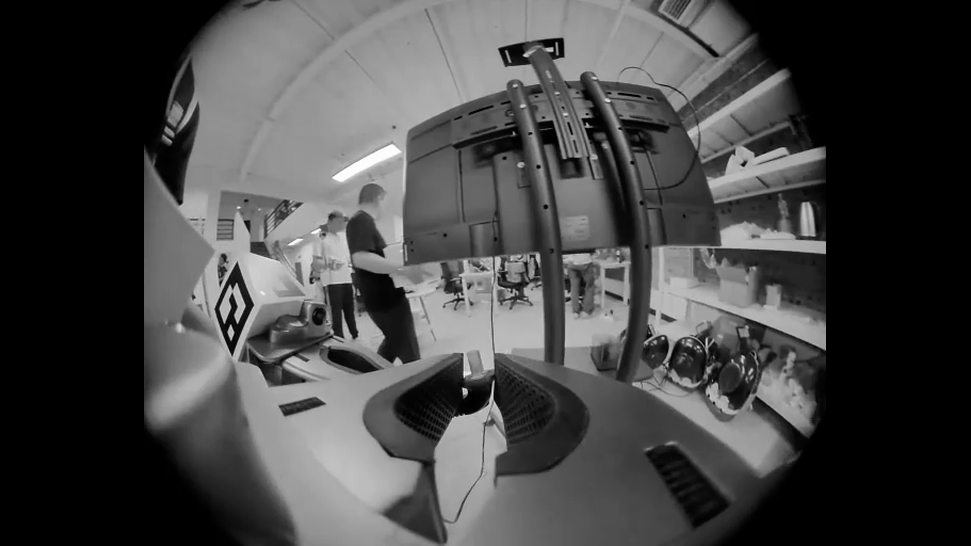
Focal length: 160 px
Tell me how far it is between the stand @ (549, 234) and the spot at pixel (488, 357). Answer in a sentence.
The segment joining the stand @ (549, 234) and the spot at pixel (488, 357) has a length of 161.6cm.
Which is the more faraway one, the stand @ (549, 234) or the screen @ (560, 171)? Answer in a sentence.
Out of the stand @ (549, 234) and the screen @ (560, 171), the one further from the camera is the screen.
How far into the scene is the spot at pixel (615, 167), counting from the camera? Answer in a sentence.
From where the picture was taken, the spot at pixel (615, 167) is about 30.9cm away.
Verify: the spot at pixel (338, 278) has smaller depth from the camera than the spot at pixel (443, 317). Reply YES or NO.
YES.
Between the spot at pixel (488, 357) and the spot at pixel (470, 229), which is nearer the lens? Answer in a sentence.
The nearer to the camera, of the spot at pixel (470, 229) and the spot at pixel (488, 357), is the spot at pixel (470, 229).
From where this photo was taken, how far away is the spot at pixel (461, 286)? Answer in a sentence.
The camera sees the spot at pixel (461, 286) at a depth of 356.8cm.
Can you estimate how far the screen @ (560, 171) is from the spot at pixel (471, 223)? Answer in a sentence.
In the real scene, the spot at pixel (471, 223) and the screen @ (560, 171) are separated by 29.7cm, point to point.
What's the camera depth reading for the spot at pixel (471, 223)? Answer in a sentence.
Along the camera's viewing axis, the spot at pixel (471, 223) is 49.3cm out.
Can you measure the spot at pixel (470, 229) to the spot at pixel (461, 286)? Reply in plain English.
Straight-line distance, the spot at pixel (470, 229) to the spot at pixel (461, 286): 314.4cm.
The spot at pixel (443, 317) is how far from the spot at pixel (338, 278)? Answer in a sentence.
The segment joining the spot at pixel (338, 278) and the spot at pixel (443, 317) has a length of 192.6cm.
